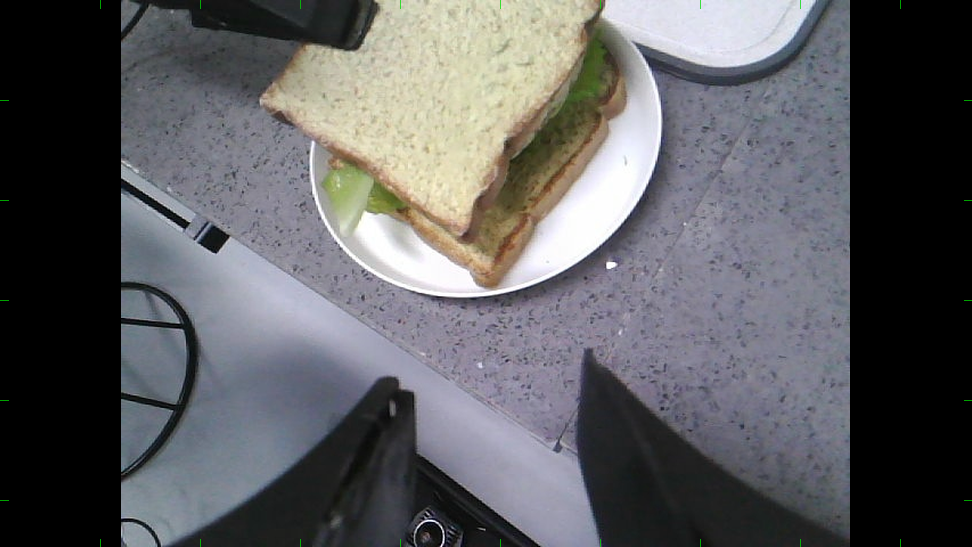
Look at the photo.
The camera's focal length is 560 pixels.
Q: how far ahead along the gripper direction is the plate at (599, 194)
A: 17.5 cm
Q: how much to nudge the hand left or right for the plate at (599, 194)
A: 5.4 cm right
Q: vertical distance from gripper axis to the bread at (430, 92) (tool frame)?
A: 5.4 cm up
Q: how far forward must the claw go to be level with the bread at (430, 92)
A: 15.2 cm
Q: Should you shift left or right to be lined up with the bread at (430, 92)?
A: left
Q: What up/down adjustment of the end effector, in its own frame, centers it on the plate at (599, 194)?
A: 0.4 cm up
